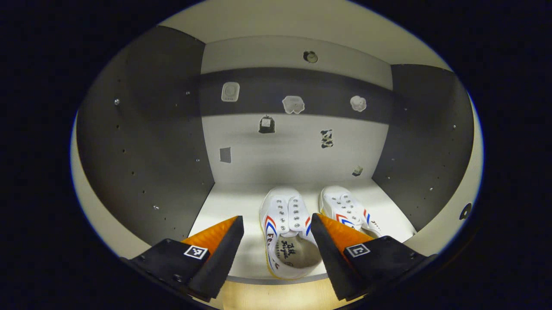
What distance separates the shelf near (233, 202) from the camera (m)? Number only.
0.304
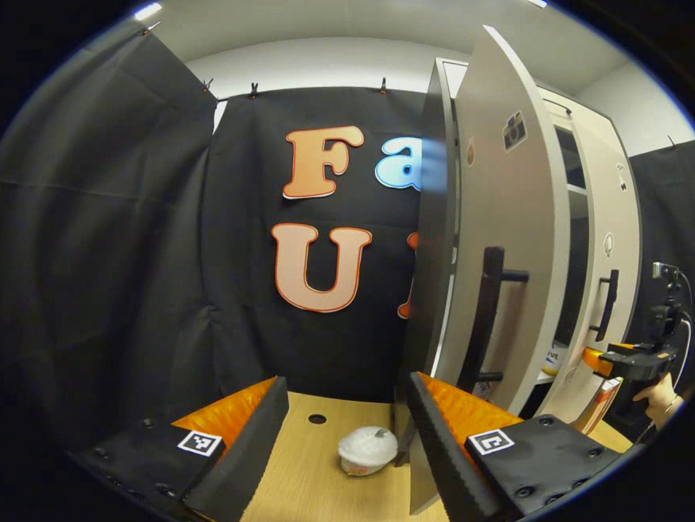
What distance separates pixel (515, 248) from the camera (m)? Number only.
0.198
